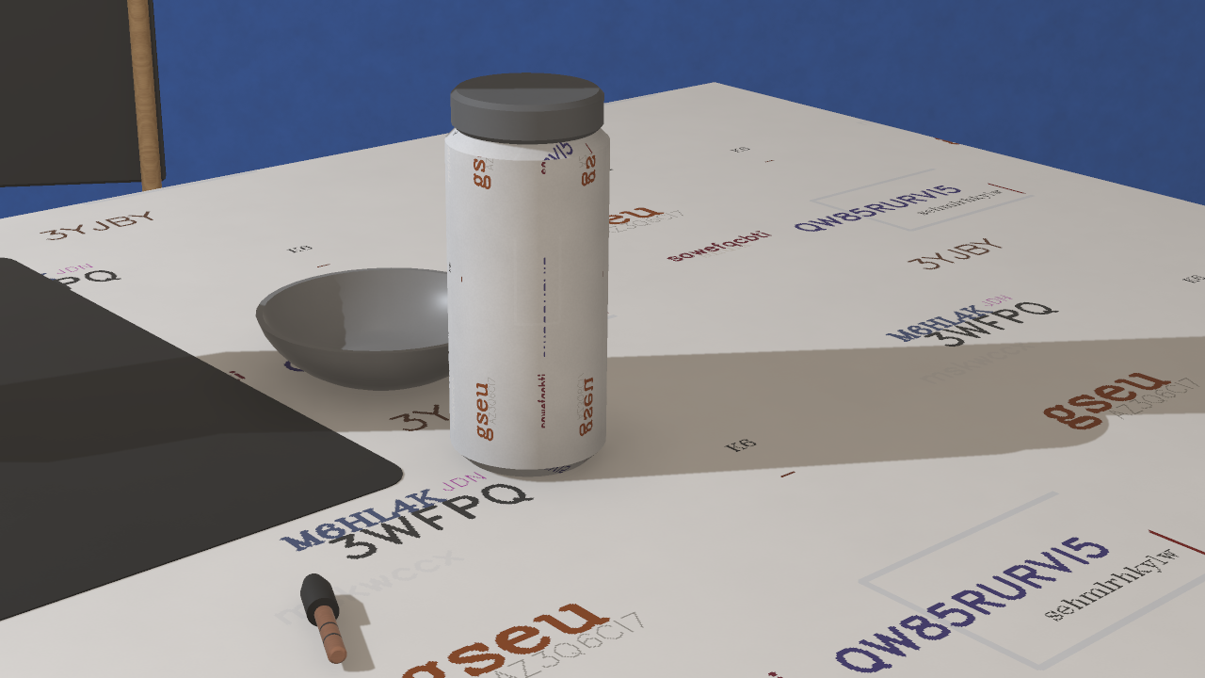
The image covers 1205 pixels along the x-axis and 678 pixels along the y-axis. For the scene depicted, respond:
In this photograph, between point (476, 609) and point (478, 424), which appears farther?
point (478, 424)

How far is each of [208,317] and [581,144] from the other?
28.8 centimetres

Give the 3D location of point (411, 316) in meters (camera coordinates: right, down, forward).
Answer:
(-0.091, -0.011, 0.874)

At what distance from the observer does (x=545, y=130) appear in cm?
68.0

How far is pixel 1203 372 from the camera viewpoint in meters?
0.85

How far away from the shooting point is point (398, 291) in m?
0.88

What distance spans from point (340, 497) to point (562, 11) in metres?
3.15

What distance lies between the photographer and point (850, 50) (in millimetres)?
3923

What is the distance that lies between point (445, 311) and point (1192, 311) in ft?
1.24

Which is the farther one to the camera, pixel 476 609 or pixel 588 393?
pixel 588 393

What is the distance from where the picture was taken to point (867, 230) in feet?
3.45

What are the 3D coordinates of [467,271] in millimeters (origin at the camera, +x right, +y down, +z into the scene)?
(-52, -26, 706)

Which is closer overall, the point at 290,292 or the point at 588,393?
the point at 588,393

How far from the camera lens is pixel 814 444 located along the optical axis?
76.6cm

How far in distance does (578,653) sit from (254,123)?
3262 millimetres

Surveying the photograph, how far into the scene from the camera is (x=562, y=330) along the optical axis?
708mm

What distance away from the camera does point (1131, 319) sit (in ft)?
3.00
